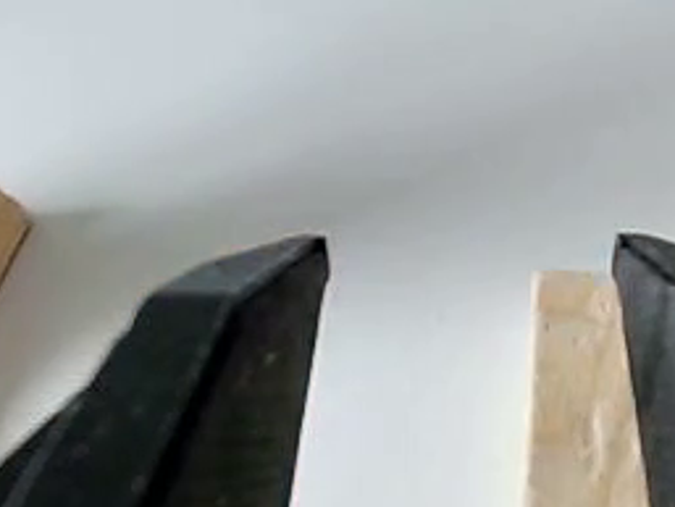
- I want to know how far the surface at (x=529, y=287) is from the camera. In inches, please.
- 8.3 in
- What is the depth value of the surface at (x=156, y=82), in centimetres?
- 32.4 cm
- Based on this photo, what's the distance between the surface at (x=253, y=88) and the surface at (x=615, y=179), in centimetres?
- 14.3 cm
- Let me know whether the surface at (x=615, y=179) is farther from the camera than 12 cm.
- Yes
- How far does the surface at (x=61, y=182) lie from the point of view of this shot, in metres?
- 0.302 m
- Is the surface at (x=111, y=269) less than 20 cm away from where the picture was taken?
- No
